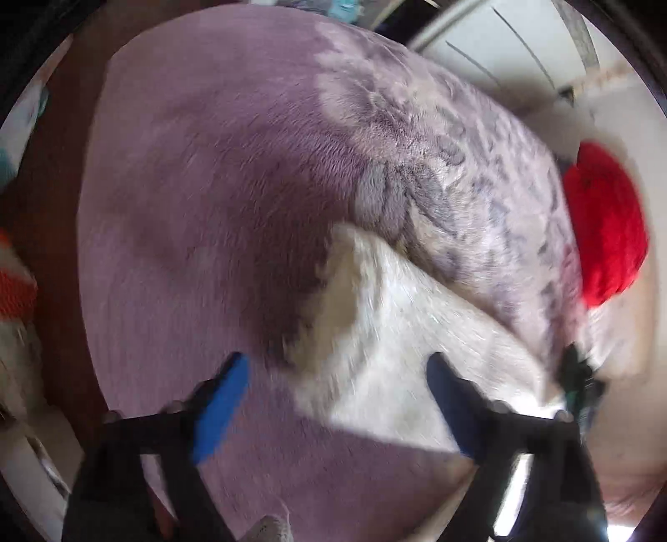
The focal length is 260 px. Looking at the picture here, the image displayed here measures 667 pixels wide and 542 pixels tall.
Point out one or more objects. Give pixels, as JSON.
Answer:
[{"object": "soft lilac blanket", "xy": [200, 217]}]

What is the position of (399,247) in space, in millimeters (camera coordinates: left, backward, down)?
(-74, -286, -44)

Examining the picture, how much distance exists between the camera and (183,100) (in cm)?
21.4

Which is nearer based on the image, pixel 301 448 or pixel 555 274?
pixel 301 448

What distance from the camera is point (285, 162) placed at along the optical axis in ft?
0.829

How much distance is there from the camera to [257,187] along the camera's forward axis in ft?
0.793

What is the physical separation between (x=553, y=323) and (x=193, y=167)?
0.729m

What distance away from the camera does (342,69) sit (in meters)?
0.295

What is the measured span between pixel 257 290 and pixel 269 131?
7.15 inches

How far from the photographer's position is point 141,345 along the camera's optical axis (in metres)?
0.187

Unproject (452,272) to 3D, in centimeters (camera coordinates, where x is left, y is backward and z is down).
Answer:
(-15.7, -31.9, -1.7)

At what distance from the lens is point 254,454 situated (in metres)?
0.211

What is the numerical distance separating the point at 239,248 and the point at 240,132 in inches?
5.42

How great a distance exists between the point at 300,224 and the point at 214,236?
8.7 centimetres

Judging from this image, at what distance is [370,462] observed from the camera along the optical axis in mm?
246

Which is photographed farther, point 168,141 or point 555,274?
point 555,274

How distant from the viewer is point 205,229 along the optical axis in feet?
0.730

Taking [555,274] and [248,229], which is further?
[555,274]
